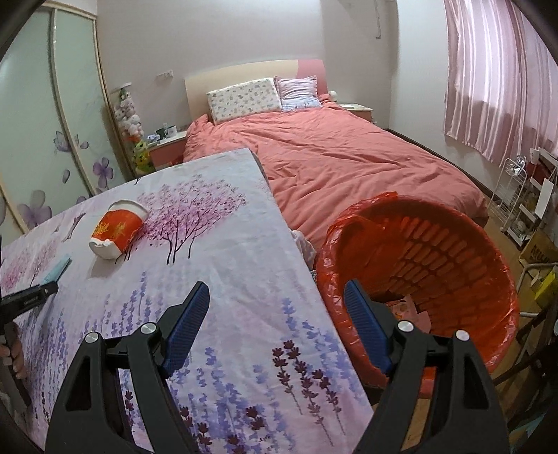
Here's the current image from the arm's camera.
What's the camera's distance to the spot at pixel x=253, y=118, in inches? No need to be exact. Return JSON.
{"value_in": 66}
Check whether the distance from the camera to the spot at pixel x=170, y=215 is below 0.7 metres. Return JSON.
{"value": true}
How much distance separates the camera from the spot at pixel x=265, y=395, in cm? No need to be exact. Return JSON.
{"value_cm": 12}
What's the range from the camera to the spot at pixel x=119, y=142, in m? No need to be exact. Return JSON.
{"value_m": 1.69}
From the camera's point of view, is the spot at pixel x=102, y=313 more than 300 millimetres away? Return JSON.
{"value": false}
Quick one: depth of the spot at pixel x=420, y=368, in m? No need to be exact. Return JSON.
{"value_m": 0.05}
